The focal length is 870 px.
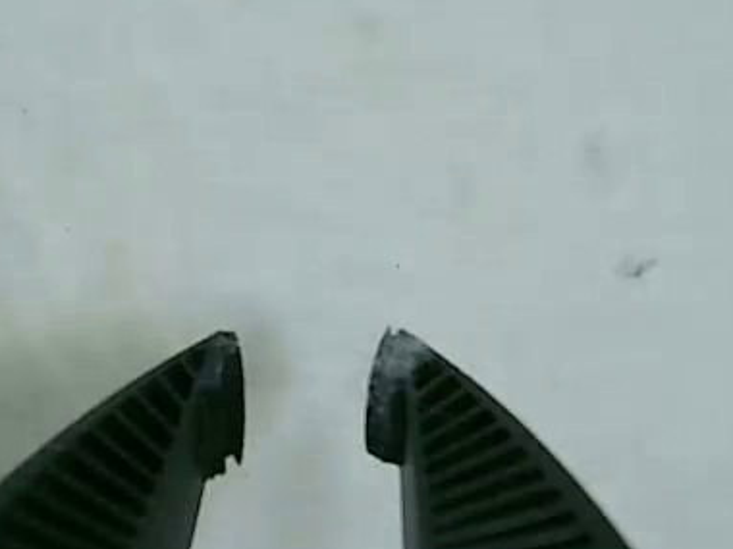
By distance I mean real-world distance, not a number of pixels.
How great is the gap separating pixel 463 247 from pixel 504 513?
2.78 inches

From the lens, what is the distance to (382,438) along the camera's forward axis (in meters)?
0.127

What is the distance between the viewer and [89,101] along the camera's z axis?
0.142 metres

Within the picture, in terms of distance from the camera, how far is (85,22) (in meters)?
0.142

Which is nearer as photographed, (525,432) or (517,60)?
(525,432)

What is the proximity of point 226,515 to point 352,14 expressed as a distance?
0.301 ft

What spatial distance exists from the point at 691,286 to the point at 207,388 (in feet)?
0.364

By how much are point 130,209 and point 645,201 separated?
0.334 ft

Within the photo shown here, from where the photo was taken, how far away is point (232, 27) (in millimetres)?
151

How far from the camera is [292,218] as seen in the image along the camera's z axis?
153mm

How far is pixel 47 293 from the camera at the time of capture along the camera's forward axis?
0.451 feet

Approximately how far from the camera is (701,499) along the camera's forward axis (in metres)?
0.181

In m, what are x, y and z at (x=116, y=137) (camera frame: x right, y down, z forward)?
(-0.042, -0.023, 0.143)

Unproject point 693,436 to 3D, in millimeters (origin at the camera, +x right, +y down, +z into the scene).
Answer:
(66, 33, 181)

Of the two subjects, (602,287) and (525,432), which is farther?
(602,287)

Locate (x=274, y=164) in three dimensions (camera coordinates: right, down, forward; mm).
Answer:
(-16, -19, 152)

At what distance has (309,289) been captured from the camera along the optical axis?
0.503ft

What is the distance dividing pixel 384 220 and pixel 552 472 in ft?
0.215

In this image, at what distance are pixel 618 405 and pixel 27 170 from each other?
0.118 m

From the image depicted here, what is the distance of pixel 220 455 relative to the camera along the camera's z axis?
121 mm
